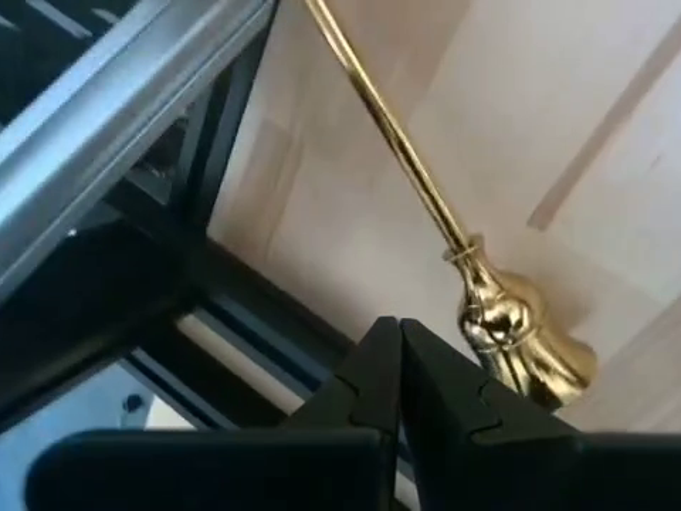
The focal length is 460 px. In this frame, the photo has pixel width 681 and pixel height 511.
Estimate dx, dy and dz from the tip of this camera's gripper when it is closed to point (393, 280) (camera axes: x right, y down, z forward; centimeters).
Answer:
(0.4, -1.1, 4.6)

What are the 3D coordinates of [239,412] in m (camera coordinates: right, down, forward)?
(-0.040, 0.063, 0.184)

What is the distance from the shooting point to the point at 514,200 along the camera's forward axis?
0.128 m

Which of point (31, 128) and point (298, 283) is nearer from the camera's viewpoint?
point (31, 128)

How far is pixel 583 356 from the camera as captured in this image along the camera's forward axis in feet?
0.421

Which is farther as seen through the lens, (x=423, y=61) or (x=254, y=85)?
(x=254, y=85)

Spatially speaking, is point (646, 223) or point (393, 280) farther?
point (393, 280)

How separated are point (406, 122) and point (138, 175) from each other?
11.4 centimetres

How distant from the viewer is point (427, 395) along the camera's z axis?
0.073 m

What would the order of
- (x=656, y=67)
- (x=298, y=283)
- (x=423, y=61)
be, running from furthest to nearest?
(x=298, y=283) > (x=423, y=61) > (x=656, y=67)

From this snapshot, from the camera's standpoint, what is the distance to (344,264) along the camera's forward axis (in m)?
0.161

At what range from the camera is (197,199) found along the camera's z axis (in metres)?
0.179

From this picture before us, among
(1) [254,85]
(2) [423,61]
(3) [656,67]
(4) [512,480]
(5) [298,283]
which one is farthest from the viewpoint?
(5) [298,283]

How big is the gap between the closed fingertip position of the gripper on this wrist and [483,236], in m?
0.046

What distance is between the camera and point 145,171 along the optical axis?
0.605ft

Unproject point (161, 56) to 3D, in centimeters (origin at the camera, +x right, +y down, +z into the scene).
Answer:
(-4.3, -4.8, 11.1)

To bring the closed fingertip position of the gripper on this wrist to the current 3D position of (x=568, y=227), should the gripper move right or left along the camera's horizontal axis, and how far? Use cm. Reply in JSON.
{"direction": "right", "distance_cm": 4.9}

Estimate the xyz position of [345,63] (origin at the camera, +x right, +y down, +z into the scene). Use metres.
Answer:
(0.002, -0.055, 0.132)

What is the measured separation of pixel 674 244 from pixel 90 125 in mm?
146

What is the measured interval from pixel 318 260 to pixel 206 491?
5.22 inches

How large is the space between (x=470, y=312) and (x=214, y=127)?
10.7 centimetres

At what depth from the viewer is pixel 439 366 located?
0.246 ft

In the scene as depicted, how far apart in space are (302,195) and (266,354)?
0.057 meters

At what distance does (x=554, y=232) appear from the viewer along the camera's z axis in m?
0.125

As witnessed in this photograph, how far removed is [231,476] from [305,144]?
129 mm

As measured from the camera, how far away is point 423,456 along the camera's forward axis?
0.253 ft

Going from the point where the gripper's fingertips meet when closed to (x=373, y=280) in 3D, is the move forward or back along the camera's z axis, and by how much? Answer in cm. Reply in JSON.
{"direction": "forward", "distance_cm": 4.9}
